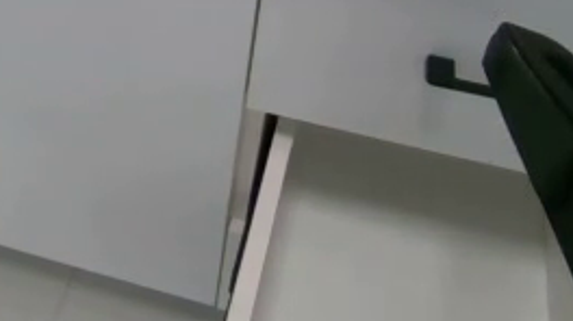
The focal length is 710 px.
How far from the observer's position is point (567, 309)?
739mm

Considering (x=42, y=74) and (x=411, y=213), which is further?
(x=411, y=213)

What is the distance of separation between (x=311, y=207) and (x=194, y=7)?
0.310m

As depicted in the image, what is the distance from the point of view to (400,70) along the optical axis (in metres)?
0.573

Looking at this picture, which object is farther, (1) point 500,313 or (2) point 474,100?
(1) point 500,313

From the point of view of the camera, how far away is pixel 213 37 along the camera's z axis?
1.887ft

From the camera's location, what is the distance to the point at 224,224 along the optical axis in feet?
2.596

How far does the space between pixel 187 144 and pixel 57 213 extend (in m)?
0.252

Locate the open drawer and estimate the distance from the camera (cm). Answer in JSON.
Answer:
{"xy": [393, 263], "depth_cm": 77.3}

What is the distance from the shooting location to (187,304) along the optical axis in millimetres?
1065

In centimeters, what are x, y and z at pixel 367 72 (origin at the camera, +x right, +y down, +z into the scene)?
(6.3, -7.2, 58.1)

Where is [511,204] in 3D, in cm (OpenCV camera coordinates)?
(24.3, 4.7, 83.6)

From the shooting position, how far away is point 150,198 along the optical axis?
0.778m

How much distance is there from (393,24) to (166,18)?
18.1 centimetres

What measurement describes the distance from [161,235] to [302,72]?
333mm

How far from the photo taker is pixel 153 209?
31.21 inches

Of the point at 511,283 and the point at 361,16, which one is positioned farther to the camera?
the point at 511,283

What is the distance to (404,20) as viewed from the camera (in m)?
0.533
